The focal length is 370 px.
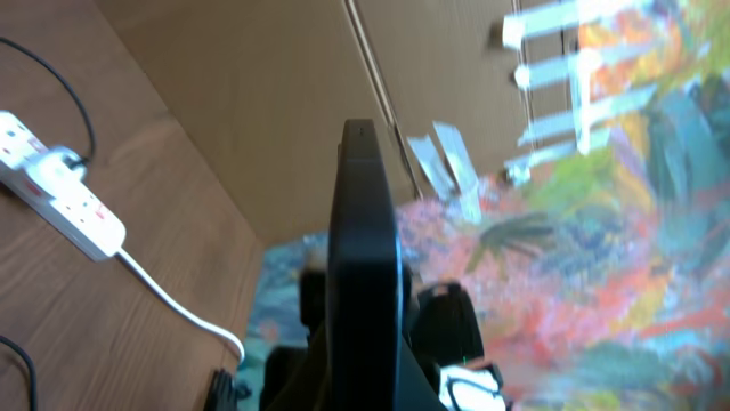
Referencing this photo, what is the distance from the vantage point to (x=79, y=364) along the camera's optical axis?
43.9 cm

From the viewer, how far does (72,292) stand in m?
0.46

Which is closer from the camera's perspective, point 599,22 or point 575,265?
point 599,22

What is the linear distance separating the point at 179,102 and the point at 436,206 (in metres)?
0.68

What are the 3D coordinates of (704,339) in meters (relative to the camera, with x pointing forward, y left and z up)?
(1.457, -1.345, -0.529)

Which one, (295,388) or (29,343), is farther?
(29,343)

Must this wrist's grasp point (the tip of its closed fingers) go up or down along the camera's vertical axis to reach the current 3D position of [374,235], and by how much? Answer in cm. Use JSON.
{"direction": "up", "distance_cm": 2.9}

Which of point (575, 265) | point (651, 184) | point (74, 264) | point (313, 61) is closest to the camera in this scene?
point (74, 264)

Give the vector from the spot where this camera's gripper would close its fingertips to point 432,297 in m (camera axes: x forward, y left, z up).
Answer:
(0.204, -0.055, -0.040)

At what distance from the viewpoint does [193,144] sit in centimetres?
86.3

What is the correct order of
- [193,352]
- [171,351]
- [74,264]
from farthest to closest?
1. [193,352]
2. [171,351]
3. [74,264]

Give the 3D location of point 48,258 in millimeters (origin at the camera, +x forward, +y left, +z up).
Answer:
(446, 387, -63)

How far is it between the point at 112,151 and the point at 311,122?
1.301 feet

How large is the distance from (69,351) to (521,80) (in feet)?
3.05

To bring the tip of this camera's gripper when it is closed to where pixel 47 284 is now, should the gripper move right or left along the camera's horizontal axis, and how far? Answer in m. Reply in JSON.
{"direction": "left", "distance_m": 0.377}

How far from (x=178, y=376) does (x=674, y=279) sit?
1520 millimetres

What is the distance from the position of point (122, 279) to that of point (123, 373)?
0.432ft

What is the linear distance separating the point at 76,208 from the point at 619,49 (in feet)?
3.48

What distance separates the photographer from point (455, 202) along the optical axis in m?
1.02

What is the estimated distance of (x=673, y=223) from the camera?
112.2 centimetres

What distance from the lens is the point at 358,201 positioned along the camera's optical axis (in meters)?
0.07

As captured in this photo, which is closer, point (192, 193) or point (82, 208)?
point (82, 208)

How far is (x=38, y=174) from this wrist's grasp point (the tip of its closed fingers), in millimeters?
493

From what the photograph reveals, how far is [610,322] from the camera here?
1368mm

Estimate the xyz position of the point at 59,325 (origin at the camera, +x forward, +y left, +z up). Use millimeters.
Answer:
(434, 362, -141)

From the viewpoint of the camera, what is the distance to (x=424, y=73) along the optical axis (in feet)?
2.65

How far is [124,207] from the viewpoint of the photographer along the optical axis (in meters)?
0.59
